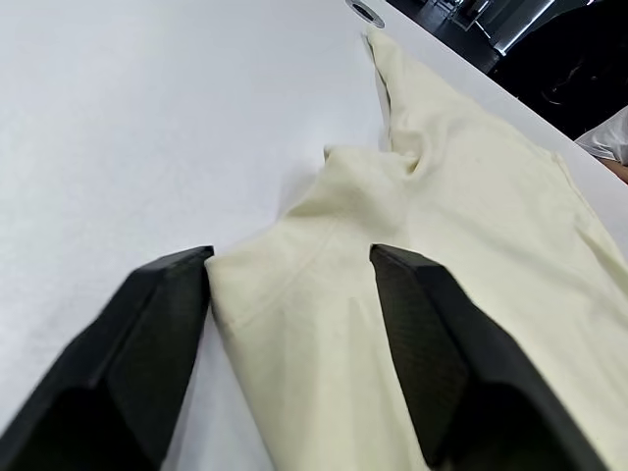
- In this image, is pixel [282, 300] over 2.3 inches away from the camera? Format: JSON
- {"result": true}
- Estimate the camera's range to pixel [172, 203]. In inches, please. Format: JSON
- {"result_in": 4.3}
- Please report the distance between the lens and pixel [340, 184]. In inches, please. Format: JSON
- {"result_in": 5.0}
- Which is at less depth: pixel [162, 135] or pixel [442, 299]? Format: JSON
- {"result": "pixel [442, 299]"}
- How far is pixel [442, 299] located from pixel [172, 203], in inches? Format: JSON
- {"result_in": 3.8}
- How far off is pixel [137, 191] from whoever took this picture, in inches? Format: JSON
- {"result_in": 4.1}
